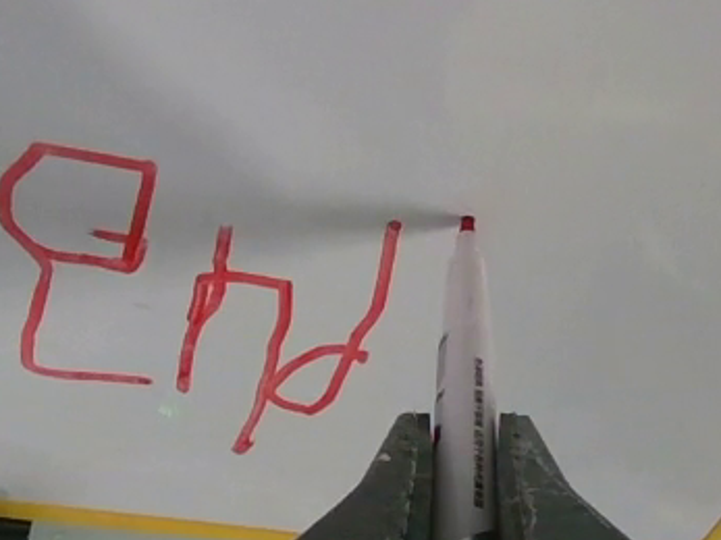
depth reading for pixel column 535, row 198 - 18.2cm.
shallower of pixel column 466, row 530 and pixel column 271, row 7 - Pixel column 466, row 530.
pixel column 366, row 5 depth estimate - 15.3cm.
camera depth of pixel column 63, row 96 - 15.9cm.
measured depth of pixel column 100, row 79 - 15.7cm.
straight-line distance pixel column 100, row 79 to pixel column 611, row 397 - 14.0cm.
